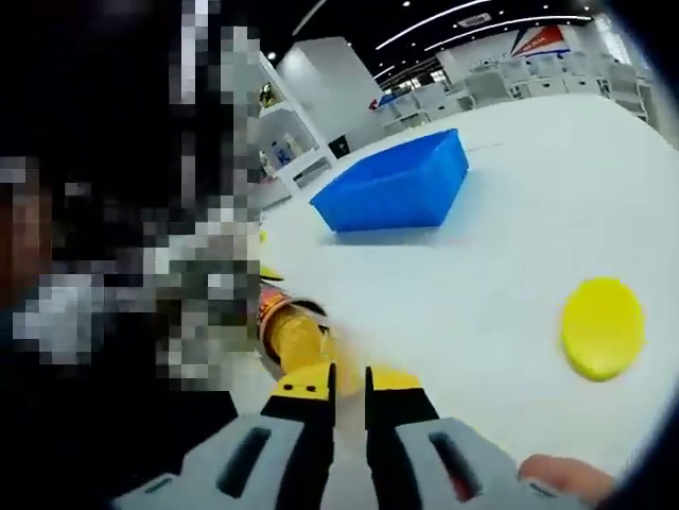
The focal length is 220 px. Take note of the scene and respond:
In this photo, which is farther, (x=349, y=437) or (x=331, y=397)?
(x=349, y=437)

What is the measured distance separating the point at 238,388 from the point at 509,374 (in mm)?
276

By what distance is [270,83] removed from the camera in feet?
3.339

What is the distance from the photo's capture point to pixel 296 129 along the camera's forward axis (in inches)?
47.75

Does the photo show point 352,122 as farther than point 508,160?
Yes

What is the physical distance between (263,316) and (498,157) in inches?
15.93

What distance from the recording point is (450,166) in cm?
25.4

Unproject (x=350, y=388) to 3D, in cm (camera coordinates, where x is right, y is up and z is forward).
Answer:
(-0.1, -10.2, 15.1)

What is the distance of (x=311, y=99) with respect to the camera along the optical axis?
7.951 ft

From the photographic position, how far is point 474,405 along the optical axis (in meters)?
0.094

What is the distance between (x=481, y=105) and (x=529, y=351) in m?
2.391

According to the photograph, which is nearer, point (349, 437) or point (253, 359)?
point (349, 437)

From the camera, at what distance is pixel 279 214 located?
3.195 feet

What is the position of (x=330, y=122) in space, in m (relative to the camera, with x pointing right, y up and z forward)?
(-0.276, 1.724, 2.535)

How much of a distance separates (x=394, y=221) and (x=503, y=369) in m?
0.225

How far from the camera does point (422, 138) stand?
0.325 meters

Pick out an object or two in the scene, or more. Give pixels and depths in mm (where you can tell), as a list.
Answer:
- open chip container (278, 308): 173 mm
- yellow lid (603, 327)
- blue box (398, 189): 241 mm
- table (456, 287): 170 mm

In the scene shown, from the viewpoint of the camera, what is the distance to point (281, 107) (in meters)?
1.066
